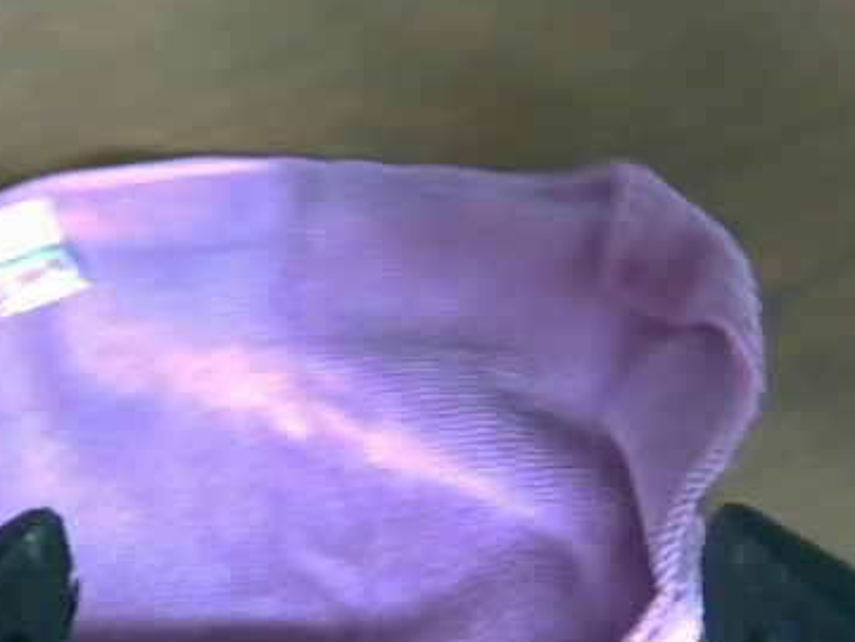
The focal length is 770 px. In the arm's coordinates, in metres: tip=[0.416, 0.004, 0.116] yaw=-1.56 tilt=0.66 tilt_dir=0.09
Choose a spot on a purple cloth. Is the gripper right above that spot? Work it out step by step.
Purple cloth: pixel (369, 417)
Spot straight below the gripper: (403, 513)
Gap right in the picture ≈ -0.010 m
Gap up in the picture ≈ 0.026 m
Picture right, in the arm's axes = (cos(yaw), sin(yaw)) = (cos(-1.56), sin(-1.56)) = (0.011, -1.000)
Picture up, in the arm's axes = (-sin(yaw), cos(yaw)) = (1.000, 0.011)
Move = gap right × picture right + gap up × picture up = -0.010 × (0.011, -1.000) + 0.026 × (1.000, 0.011) = (0.026, 0.010) m
Target = tip + move = (0.416, 0.004) + (0.026, 0.010) = (0.442, 0.014) m
Distance to move = √(0.026² + 0.010²) = 0.028 m
Lined up (within 0.02 m)? 0.028 ≥ 0.02, so no
